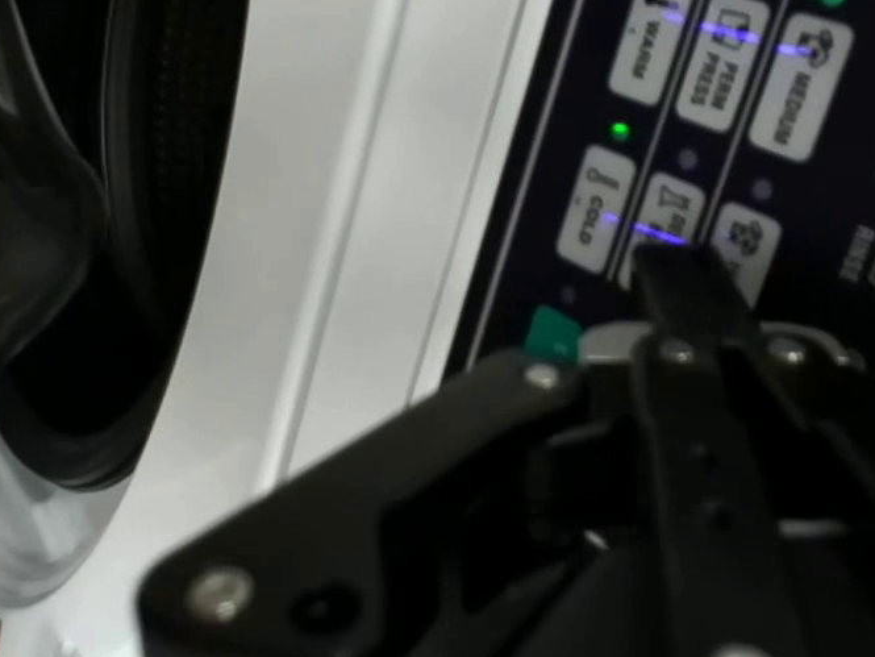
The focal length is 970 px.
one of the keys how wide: 0.011 metres
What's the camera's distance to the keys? 0.162 metres
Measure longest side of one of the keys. 0.024 metres
